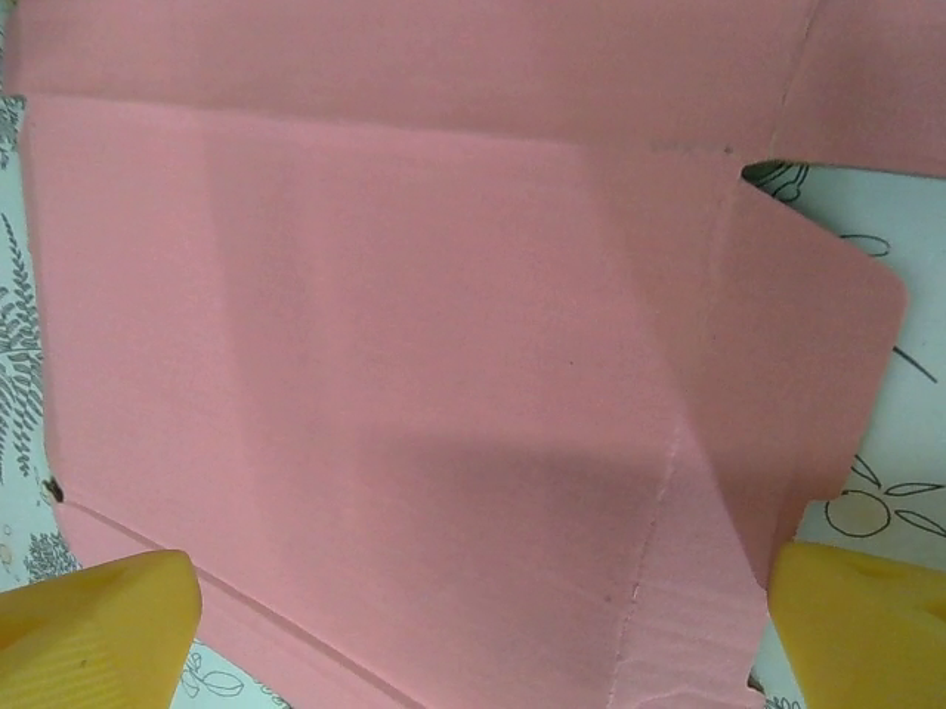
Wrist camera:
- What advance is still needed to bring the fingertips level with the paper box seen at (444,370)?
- 3.9 cm.
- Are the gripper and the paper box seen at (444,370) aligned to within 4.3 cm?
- Yep.
